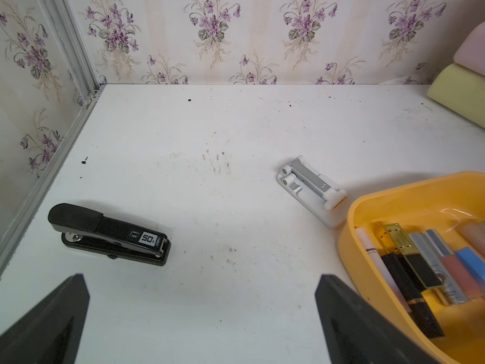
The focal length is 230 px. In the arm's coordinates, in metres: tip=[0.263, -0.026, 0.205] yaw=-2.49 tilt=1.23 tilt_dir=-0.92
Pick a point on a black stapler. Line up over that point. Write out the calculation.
Black stapler: at (109, 235)
Where the gripper would land: (209, 349)
Offset right in the image ≈ -0.119 m
Offset up in the image ≈ 0.097 m
Image right, in the arm's axes = (cos(yaw), sin(yaw)) = (cos(-2.49), sin(-2.49)) = (-0.795, -0.606)
Image up, in the arm's axes = (-sin(yaw), cos(yaw)) = (0.606, -0.795)
Move = offset right × image right + offset up × image up = -0.119 × (-0.795, -0.606) + 0.097 × (0.606, -0.795) = (0.153, -0.005) m
New position = tip + move = (0.263, -0.026) + (0.153, -0.005) = (0.416, -0.031) m
Distance to move = √(0.153² + (-0.005)²) = 0.153 m
Lined up to begin with (within 0.02 m)? 0.153 ≥ 0.02, so no
